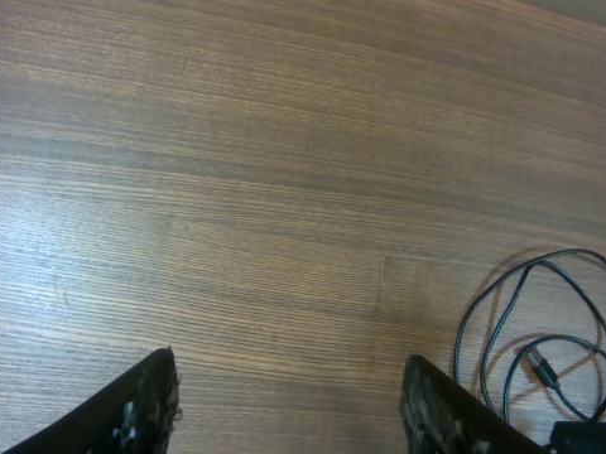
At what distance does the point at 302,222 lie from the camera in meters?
0.315

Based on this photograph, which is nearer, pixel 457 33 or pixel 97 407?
pixel 97 407

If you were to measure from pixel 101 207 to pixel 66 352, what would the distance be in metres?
0.100

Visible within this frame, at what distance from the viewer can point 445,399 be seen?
0.072 m

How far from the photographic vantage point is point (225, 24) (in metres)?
0.339

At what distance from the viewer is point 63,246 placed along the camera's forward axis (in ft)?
0.905

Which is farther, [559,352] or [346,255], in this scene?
[559,352]

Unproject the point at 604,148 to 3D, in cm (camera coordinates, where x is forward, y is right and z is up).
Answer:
(39.6, 29.0, 7.6)

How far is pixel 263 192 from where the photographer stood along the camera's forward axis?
314mm

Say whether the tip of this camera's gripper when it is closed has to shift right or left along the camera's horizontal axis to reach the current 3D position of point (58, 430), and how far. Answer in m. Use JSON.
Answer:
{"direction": "left", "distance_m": 0.032}

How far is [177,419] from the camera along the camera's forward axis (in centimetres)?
26.7

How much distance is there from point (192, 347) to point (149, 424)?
0.694 feet

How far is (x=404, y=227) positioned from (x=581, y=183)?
0.611 feet

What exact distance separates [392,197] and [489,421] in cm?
28.1

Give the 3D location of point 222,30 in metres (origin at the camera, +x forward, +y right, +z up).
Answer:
(0.337, -0.067, 0.163)

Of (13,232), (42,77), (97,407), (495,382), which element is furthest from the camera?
(495,382)

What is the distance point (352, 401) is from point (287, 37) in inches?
11.71

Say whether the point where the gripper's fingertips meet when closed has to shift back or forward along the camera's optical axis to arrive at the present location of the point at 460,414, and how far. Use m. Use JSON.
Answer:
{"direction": "back", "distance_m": 0.029}

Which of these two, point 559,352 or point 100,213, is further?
point 559,352

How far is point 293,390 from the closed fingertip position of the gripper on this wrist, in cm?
20.8

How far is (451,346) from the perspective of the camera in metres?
0.319

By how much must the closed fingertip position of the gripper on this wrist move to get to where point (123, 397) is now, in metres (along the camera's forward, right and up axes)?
(-0.027, -0.027, 0.005)

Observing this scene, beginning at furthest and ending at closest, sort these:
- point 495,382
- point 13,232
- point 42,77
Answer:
1. point 495,382
2. point 42,77
3. point 13,232

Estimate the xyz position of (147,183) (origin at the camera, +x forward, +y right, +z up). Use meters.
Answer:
(0.297, -0.114, 0.032)

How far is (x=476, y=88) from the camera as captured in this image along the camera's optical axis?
0.379 meters

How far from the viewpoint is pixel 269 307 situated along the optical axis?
0.971 ft

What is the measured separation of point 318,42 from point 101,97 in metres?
0.184
